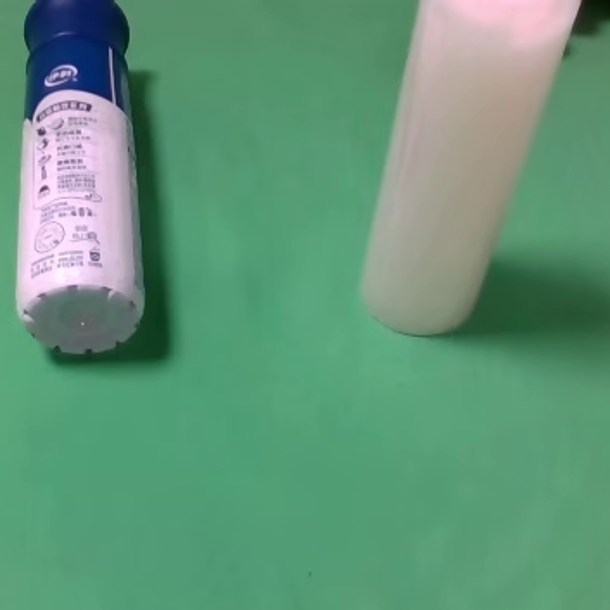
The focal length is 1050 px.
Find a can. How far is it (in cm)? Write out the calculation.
Location: (80, 192)
Endpoints: (21, 177), (135, 177)
Size in the image = 135 - 21 = 114 px
True size: about 4.6 cm
Depth = focal length * true size / size in the image = 1050 * 4.6 / 114 = 42.4 cm
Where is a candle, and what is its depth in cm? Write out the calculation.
Location: (460, 165)
Endpoints: (391, 136), (518, 175)
Size in the image = sqrt((518 - 391)^2 + (175 - 136)^2) = 133 px
True size: about 4.5 cm
Depth = focal length * true size / size in the image = 1050 * 4.5 / 133 = 35.5 cm
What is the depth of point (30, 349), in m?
0.42
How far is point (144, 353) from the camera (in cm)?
41.5
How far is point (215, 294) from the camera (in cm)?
43.4
